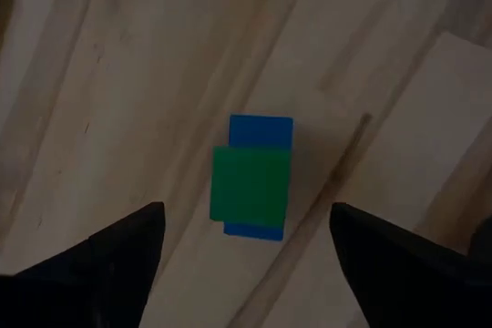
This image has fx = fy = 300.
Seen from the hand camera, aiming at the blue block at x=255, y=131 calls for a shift up.
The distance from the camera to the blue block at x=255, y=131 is 14.0 cm.
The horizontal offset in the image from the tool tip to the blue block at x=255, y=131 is 0.4 cm to the right.
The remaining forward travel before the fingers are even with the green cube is 1.1 cm.
